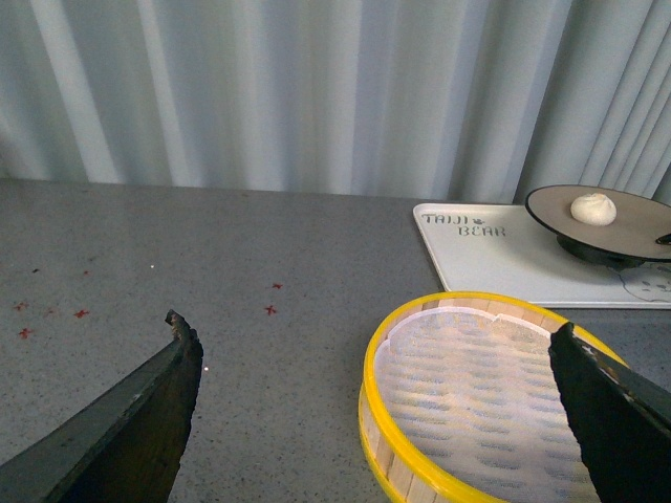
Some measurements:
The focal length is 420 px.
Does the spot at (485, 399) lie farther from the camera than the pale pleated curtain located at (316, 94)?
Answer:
No
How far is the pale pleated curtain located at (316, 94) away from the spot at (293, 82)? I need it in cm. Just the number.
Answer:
4.2
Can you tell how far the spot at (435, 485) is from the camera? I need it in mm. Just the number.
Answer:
241
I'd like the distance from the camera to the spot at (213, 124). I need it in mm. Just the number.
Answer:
723
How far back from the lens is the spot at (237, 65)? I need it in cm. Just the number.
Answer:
64.9
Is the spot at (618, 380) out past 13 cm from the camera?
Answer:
No
